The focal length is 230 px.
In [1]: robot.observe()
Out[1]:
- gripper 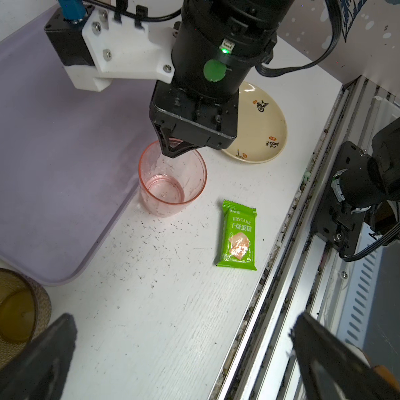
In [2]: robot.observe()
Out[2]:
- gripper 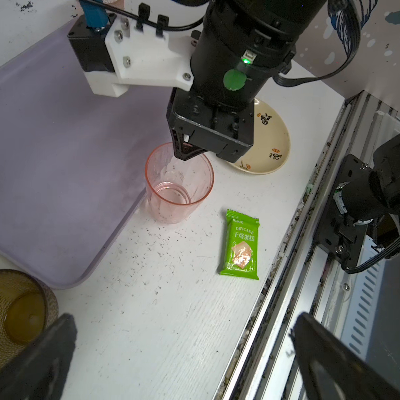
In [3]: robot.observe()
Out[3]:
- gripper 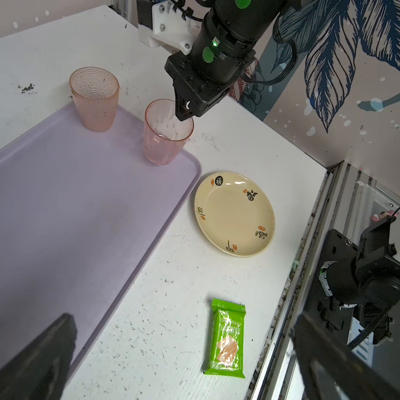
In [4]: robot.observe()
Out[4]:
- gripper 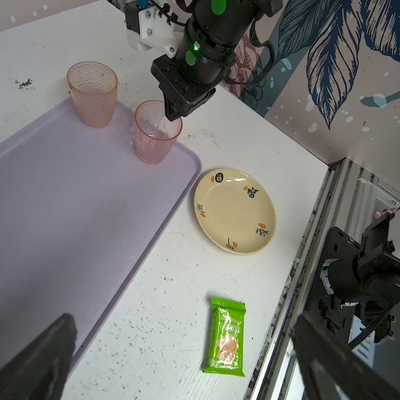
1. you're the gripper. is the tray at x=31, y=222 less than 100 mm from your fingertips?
No
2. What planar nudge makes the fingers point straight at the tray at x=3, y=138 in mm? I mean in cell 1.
224 mm to the left, 20 mm up
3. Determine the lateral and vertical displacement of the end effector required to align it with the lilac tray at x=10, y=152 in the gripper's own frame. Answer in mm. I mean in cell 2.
222 mm to the left, 3 mm up
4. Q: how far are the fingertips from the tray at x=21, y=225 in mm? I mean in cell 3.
About 309 mm
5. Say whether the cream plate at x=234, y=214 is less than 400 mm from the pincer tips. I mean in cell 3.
Yes
